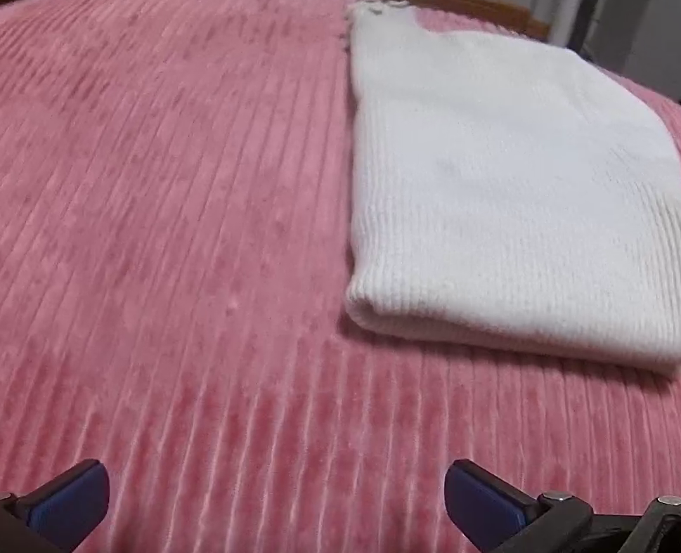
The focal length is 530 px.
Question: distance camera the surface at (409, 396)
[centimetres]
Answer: 23.6

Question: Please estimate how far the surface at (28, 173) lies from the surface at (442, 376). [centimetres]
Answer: 29.3

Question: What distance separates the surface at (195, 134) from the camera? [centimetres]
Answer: 33.4

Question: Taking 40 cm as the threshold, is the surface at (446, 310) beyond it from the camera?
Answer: no

